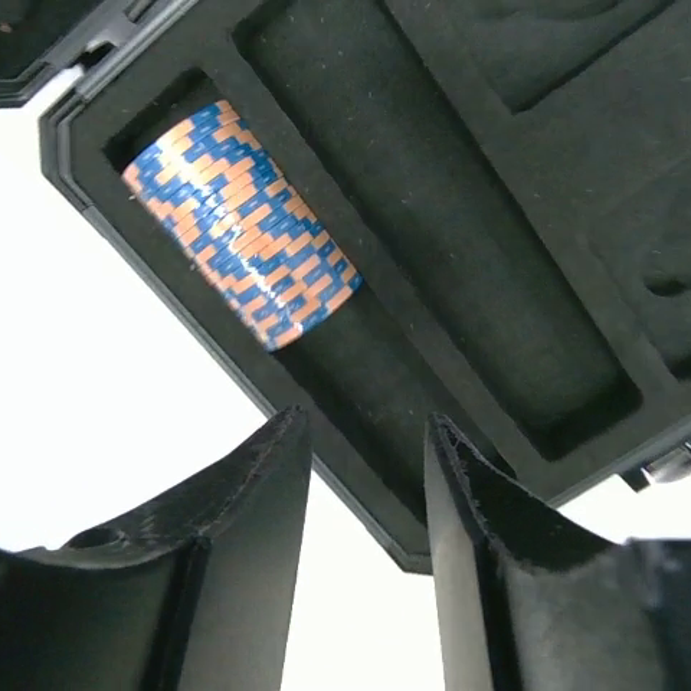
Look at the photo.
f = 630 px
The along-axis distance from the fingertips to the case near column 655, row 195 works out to 0.08 m.
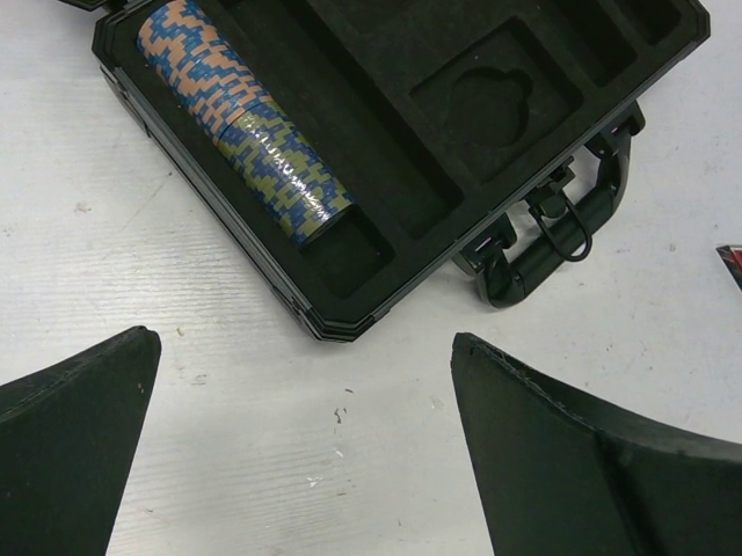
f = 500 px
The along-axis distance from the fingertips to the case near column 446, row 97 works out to 0.19 m.
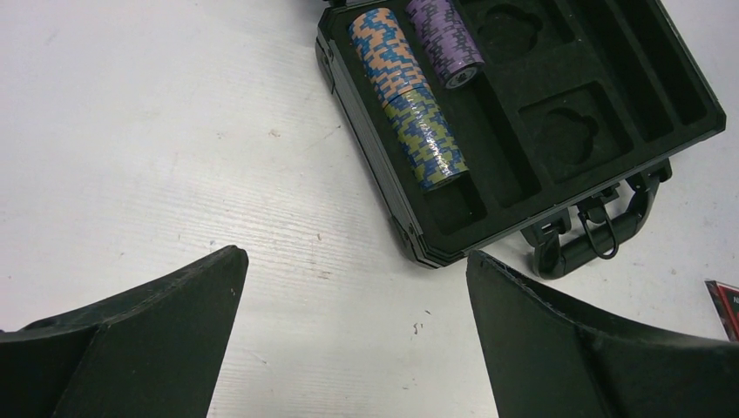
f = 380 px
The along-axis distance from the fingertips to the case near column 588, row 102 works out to 0.21 m.
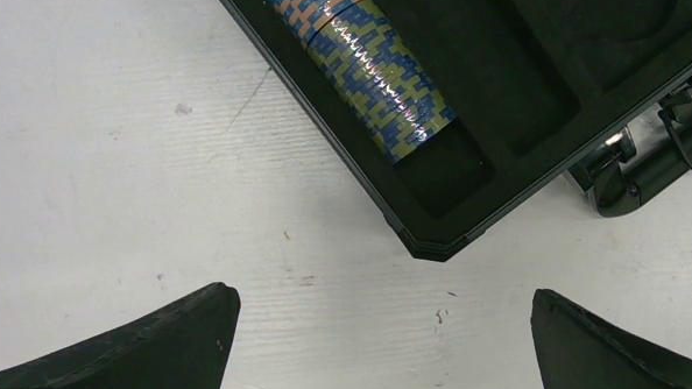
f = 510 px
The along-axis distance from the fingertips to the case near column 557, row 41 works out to 0.15 m.
